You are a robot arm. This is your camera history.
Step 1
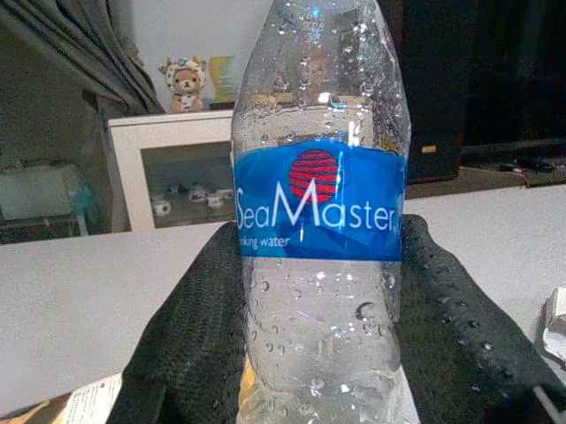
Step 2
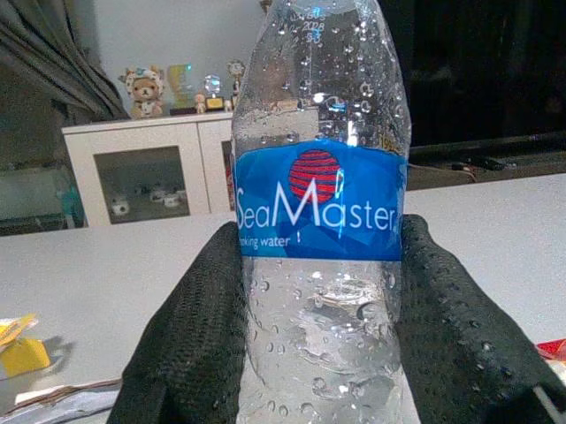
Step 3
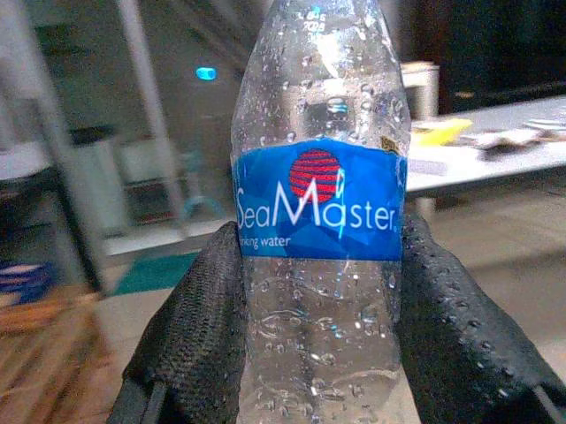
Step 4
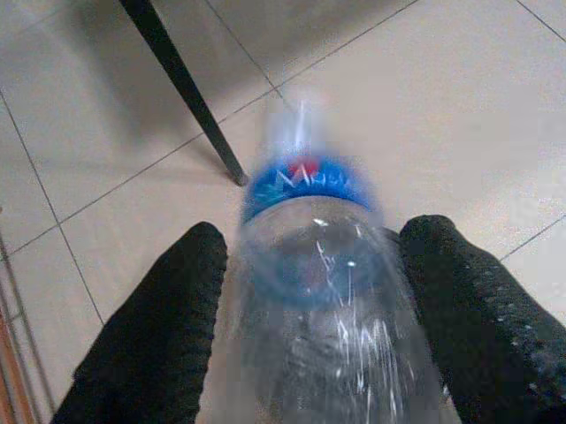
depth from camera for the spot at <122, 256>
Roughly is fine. About 755 millimeters.
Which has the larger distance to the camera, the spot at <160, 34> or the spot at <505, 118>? The spot at <505, 118>.
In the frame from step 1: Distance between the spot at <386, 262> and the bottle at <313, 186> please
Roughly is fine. About 24 millimeters.
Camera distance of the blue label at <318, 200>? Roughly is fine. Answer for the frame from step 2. About 78 millimeters.
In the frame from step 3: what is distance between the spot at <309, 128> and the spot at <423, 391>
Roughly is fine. About 59 millimeters.
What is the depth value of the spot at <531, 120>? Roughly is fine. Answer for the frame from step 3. About 1007 millimeters.
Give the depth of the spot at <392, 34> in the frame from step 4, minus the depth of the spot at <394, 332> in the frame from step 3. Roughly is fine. 743 millimeters.
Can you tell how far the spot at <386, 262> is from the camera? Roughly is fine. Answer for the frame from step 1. About 81 millimeters.
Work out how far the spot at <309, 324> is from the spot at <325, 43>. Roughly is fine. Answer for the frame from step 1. About 67 millimeters.
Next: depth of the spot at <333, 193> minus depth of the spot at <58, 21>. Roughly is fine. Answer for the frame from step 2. About -1027 millimeters.
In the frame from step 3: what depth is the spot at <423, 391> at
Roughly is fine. About 71 millimeters.
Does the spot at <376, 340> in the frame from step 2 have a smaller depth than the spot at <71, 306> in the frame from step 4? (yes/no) Yes.
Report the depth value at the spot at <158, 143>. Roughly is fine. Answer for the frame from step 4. About 811 millimeters.
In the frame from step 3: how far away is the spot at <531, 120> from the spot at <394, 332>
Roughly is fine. About 1179 millimeters.
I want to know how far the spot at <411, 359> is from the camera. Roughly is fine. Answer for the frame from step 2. About 81 millimeters.
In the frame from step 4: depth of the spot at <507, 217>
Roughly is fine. About 684 millimeters.
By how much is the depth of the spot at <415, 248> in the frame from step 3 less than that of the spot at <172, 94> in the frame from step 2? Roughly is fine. 1157 millimeters.
